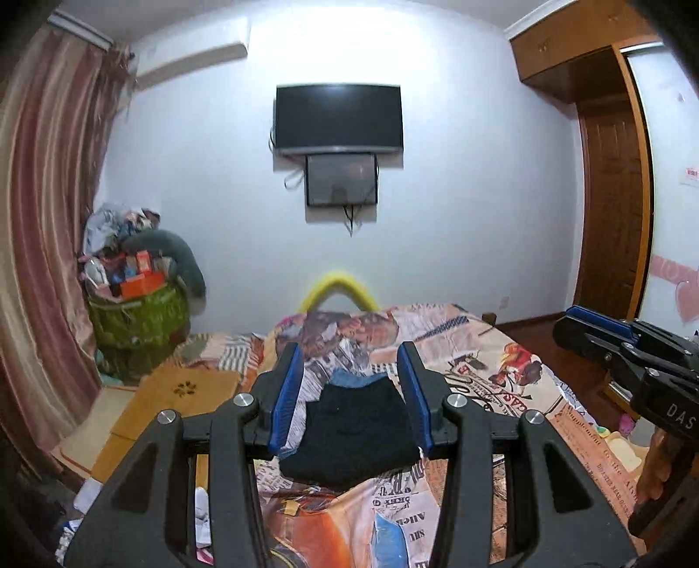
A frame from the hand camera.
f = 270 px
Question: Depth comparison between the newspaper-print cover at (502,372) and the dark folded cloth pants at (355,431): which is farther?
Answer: newspaper-print cover

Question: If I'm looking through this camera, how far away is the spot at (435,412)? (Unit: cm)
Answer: 7.5

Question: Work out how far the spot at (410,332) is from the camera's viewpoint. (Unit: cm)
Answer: 85.7

